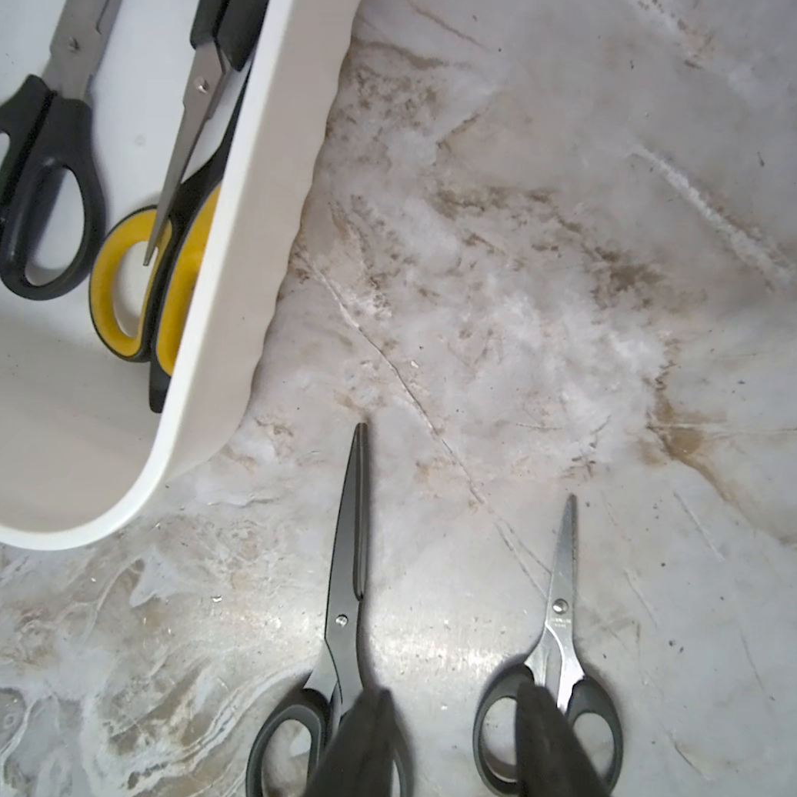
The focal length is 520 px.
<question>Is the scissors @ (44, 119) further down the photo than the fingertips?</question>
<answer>No.</answer>
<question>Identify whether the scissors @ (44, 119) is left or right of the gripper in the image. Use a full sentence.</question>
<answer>Relative to my fingers, the scissors @ (44, 119) are on my left.</answer>
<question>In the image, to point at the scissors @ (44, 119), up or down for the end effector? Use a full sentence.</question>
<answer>Aiming the end effector at the scissors @ (44, 119) requires, in the camera image, a move up.</answer>
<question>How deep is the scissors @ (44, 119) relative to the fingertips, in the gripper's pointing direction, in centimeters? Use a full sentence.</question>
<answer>Looking down the gripper's axis, the fingertips are behind the scissors @ (44, 119) by 16.4 centimeters.</answer>
